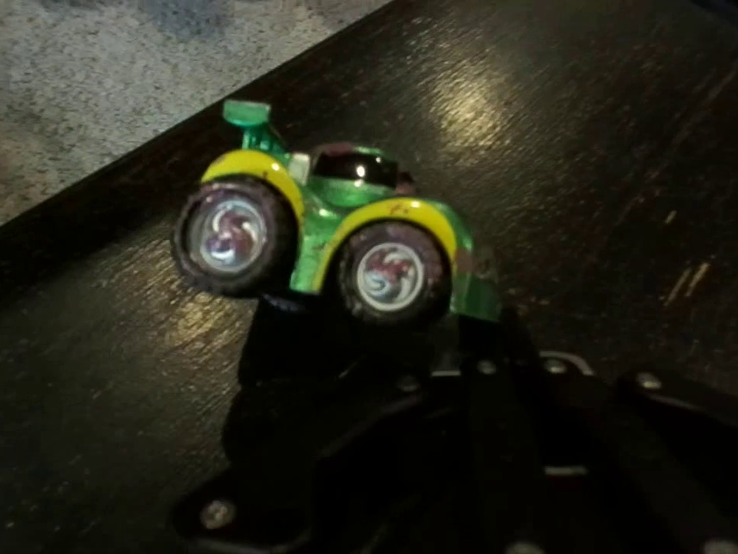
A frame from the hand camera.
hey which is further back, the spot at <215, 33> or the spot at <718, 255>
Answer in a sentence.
Of the spot at <215, 33> and the spot at <718, 255>, the more remote from the camera is the spot at <215, 33>.
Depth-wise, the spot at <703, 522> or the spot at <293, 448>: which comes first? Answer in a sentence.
Of the spot at <293, 448> and the spot at <703, 522>, the one nearer the lens is the spot at <703, 522>.
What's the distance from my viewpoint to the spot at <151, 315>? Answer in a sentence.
Relative to the camera, the spot at <151, 315> sits at a depth of 0.184 m.
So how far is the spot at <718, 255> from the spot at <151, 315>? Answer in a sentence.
As the crow flies, the spot at <718, 255> to the spot at <151, 315> is 0.223 m.
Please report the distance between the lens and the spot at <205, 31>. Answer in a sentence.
From the viewpoint of this photo, the spot at <205, 31> is 0.840 m away.
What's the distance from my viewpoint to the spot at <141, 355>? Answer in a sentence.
The spot at <141, 355> lies at roughly 0.177 m from the camera.
